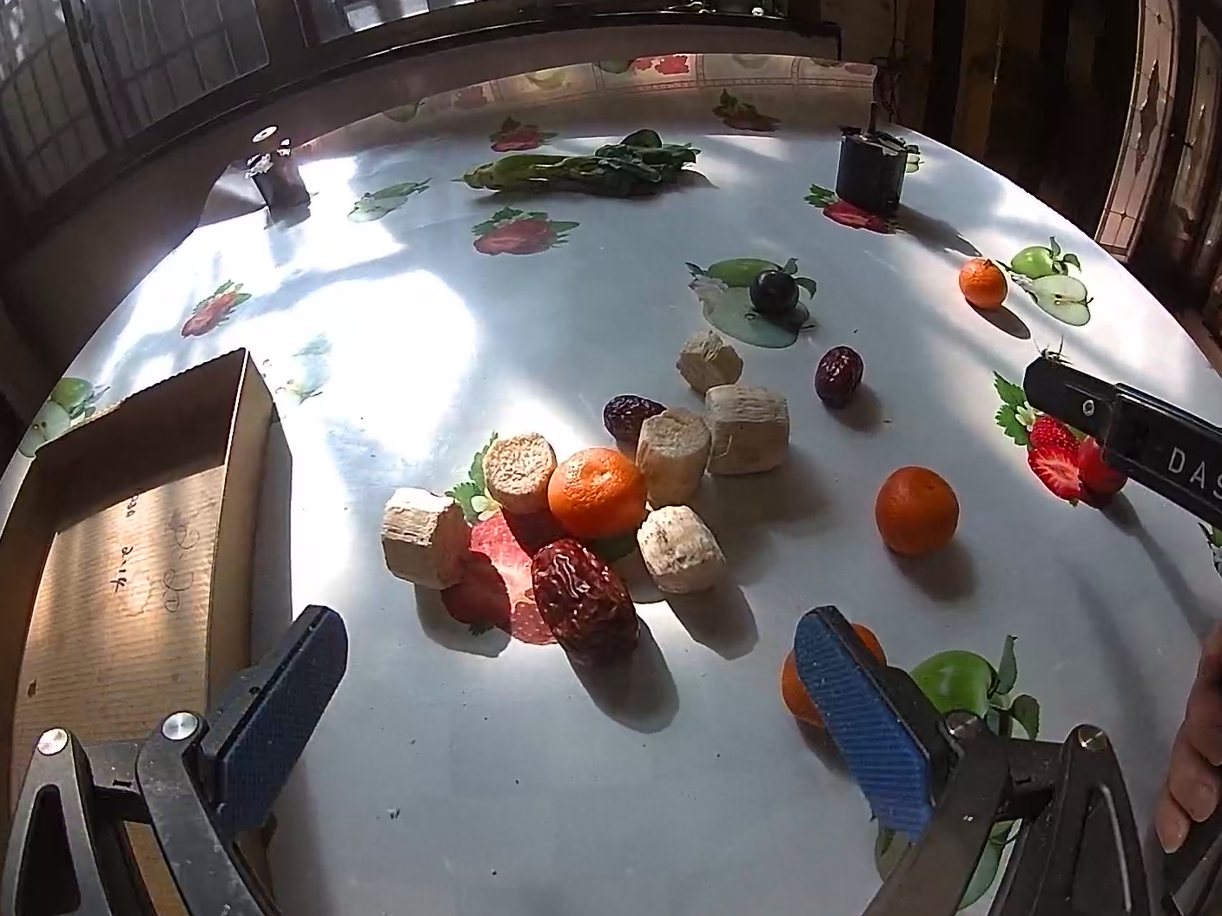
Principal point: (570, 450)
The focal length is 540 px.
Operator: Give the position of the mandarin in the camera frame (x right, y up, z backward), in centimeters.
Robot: (0.8, -1.2, -17.1)
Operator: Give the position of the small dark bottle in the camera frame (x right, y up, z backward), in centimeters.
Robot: (-34.3, 32.5, -48.9)
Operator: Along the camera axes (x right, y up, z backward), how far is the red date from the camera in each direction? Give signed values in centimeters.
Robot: (0.4, -4.1, -14.8)
